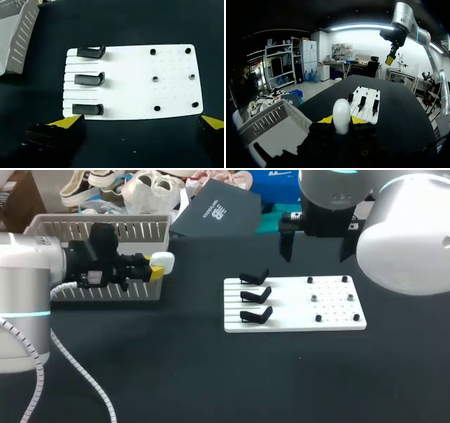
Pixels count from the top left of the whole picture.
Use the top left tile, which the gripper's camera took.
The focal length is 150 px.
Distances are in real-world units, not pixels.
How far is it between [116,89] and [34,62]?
238 mm

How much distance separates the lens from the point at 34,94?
0.355 metres

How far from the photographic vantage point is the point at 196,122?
280 millimetres

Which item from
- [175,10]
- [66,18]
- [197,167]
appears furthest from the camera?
[66,18]

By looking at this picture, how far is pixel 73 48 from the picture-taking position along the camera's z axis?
36.2cm

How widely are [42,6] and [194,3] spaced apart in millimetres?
477

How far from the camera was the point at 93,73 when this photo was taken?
33.1 centimetres

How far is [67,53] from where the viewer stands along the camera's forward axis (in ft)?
1.156

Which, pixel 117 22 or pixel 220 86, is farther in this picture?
pixel 117 22

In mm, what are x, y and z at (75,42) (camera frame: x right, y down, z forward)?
(-94, -101, 366)

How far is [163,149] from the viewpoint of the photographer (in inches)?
11.10

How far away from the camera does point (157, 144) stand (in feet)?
0.939

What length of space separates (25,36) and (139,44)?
32.0 centimetres

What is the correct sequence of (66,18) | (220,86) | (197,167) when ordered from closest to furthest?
(197,167) < (220,86) < (66,18)

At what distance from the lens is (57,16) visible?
0.396 metres

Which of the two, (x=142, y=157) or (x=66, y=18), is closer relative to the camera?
(x=142, y=157)

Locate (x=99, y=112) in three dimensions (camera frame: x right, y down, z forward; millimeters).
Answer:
(-24, 51, 274)

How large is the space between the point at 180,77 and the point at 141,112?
0.112 metres

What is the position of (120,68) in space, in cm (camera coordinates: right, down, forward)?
(1.9, -3.2, 32.3)

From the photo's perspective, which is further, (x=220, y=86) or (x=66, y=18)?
(x=66, y=18)

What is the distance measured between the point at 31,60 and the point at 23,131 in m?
0.192

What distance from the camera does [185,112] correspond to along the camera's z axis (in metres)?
0.281

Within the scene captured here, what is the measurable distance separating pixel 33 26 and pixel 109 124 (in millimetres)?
361
